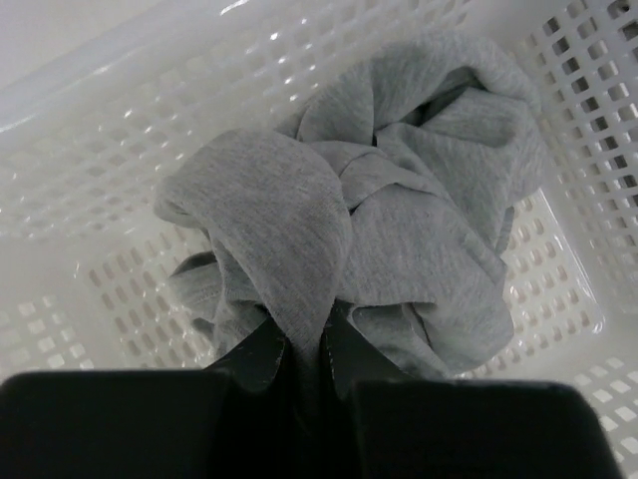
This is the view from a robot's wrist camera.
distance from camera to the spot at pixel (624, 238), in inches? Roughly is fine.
Around 8 inches.
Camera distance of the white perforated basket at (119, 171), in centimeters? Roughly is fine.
Around 17 centimeters.
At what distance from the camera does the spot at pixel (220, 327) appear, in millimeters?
Around 134 millimeters.
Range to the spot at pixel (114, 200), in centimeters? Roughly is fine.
Around 19 centimeters.
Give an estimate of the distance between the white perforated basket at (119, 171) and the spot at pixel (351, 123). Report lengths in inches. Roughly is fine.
Around 4 inches.
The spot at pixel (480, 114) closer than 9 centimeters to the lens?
No.
